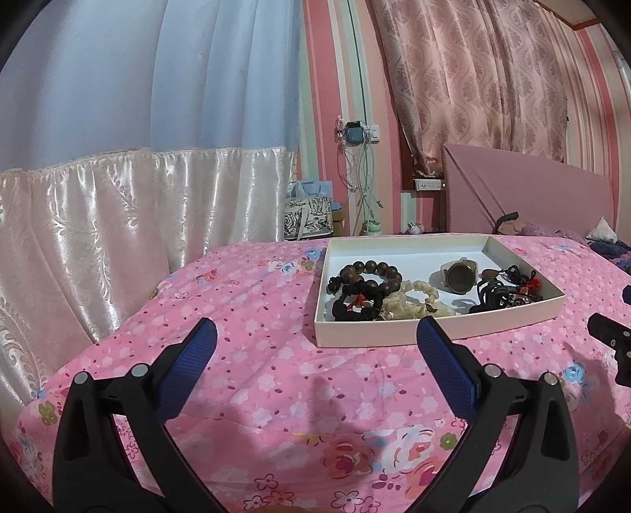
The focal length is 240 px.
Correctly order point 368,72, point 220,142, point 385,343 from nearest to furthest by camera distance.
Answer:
point 385,343
point 220,142
point 368,72

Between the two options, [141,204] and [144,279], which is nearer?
[141,204]

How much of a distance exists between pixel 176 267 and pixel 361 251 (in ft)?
1.252

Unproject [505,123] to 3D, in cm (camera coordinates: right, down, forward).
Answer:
(112.3, -75.9, 95.1)

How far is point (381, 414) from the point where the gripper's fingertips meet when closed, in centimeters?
10.5

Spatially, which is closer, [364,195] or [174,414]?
[174,414]

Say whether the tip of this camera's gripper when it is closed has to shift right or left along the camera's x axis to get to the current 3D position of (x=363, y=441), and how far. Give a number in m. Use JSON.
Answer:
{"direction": "right", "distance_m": 0.035}

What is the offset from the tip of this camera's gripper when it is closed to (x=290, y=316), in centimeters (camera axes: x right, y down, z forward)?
(-2.9, 4.1, 15.1)

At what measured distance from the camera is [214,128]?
0.492 meters

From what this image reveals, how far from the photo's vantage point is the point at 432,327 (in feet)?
0.304

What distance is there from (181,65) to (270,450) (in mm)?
561

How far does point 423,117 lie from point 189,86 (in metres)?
1.144

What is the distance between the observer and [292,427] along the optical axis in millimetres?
149

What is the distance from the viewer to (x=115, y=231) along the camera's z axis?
0.264 m

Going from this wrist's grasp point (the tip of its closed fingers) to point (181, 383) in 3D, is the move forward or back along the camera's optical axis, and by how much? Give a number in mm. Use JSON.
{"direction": "back", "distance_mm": 60}

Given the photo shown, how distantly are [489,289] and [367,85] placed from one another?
1238mm

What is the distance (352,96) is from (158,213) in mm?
1130

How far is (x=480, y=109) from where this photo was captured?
3.106 feet

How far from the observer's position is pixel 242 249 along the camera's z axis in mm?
526

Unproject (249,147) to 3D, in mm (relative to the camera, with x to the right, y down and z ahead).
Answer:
(-191, -306, 650)

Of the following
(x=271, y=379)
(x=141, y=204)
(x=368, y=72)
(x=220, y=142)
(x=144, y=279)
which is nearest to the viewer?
(x=271, y=379)

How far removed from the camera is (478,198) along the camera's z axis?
105.7 cm

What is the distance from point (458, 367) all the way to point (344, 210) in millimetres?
1275

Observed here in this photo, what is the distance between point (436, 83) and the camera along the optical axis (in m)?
0.932

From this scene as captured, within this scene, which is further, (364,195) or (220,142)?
(364,195)

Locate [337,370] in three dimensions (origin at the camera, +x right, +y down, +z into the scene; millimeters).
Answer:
(20, 107, 204)

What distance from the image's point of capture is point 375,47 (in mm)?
948
